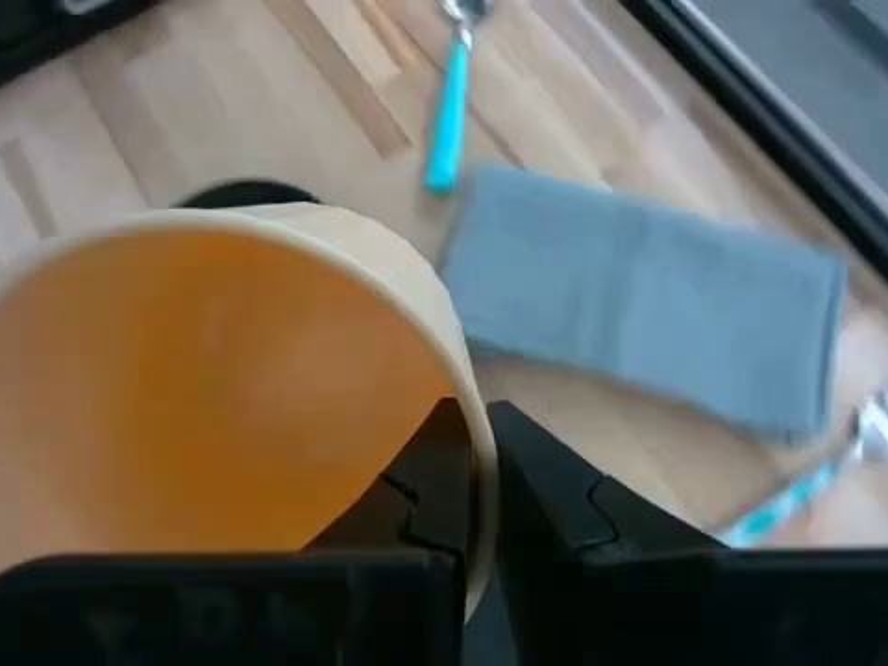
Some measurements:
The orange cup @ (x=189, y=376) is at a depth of 13.9 centimeters.
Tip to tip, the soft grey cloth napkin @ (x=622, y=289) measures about 22.6 centimeters.
